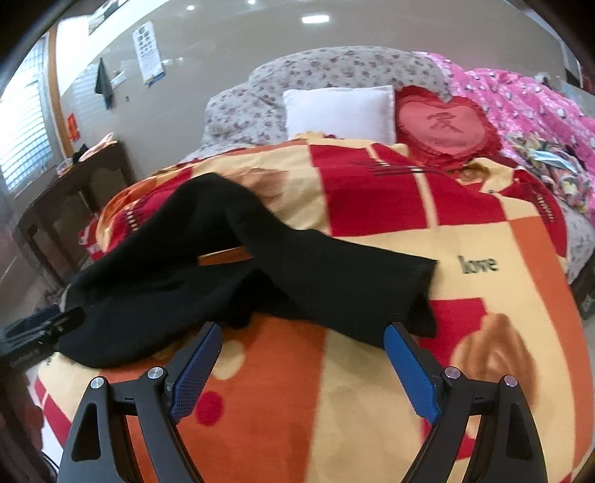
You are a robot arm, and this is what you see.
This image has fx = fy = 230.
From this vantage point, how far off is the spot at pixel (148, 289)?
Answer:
approximately 25.5 cm
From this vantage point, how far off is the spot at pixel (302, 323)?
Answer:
approximately 20.6 cm
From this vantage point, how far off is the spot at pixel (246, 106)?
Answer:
approximately 77.2 cm
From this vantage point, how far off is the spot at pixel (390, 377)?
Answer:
approximately 15.5 cm
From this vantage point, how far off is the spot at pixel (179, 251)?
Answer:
approximately 26.1 cm
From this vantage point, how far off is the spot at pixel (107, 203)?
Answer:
approximately 151.5 cm
